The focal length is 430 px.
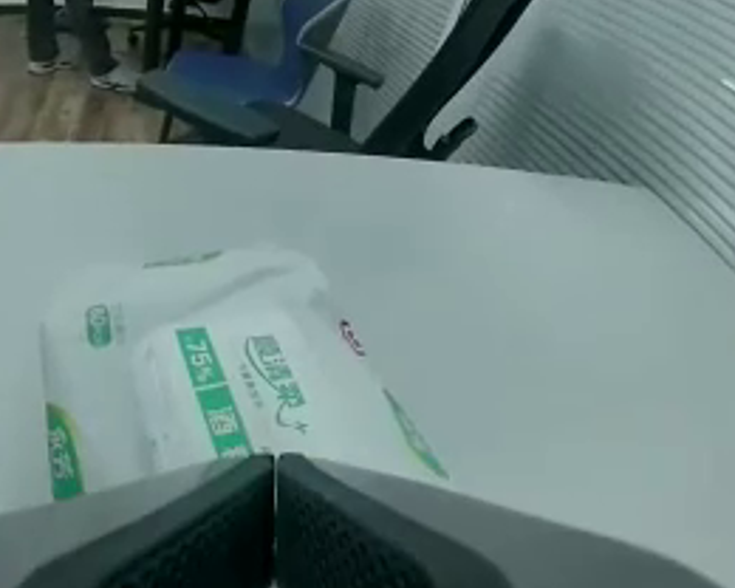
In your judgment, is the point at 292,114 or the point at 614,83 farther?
the point at 292,114

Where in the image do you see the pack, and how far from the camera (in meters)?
(210, 354), 0.143 meters

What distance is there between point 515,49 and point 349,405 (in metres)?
0.966

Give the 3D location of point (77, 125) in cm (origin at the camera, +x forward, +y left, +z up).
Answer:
(140.3, 115.8, 67.6)

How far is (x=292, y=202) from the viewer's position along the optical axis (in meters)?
0.296

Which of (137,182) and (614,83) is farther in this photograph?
(614,83)

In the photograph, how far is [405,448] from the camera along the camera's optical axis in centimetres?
15.4

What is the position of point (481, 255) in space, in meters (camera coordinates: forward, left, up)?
(0.334, -0.089, 0.029)

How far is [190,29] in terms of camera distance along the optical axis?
2374 mm

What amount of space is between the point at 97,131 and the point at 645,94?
1.766 m

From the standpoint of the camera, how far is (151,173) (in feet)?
0.865

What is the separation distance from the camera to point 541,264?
1.171 ft

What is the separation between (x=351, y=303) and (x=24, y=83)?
2.238 metres

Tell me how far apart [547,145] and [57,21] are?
291.0cm

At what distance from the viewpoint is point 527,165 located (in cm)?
87.5

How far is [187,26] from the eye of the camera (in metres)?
2.355

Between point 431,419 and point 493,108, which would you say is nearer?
point 431,419

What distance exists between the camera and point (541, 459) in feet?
0.742
